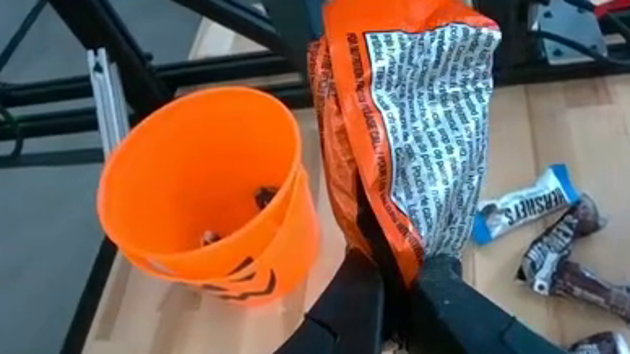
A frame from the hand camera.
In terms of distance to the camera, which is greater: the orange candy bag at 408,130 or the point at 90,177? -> the point at 90,177
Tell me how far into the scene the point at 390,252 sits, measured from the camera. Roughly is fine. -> 9 cm
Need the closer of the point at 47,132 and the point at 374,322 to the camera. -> the point at 374,322
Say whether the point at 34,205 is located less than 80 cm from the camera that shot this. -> no
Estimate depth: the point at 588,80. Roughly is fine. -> 46 cm
